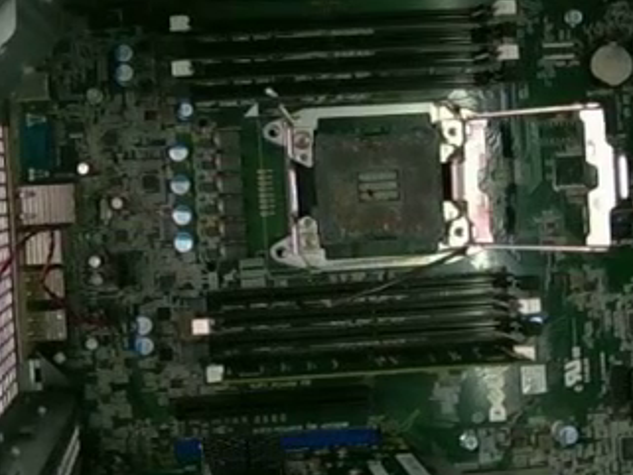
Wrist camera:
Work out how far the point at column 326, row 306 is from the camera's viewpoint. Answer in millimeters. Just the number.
370
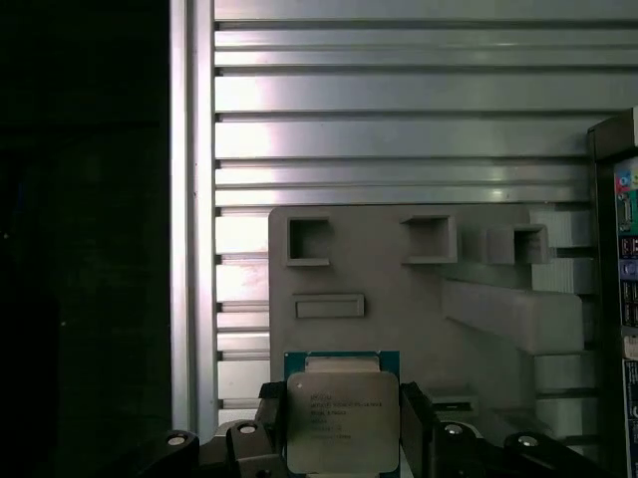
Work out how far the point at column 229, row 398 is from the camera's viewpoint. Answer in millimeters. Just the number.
327
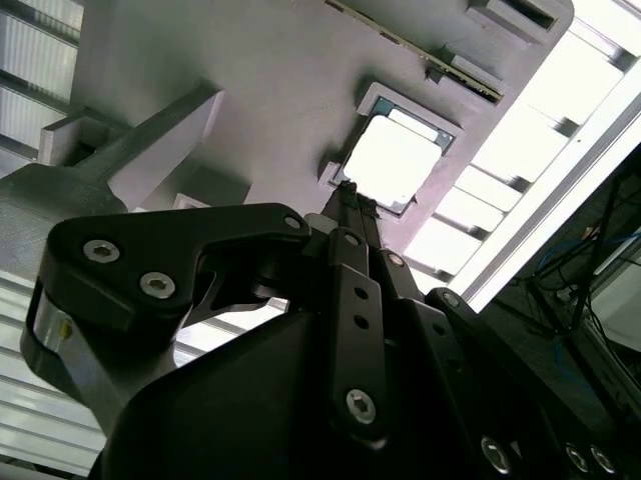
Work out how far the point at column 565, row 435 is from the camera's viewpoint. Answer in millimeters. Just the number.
80
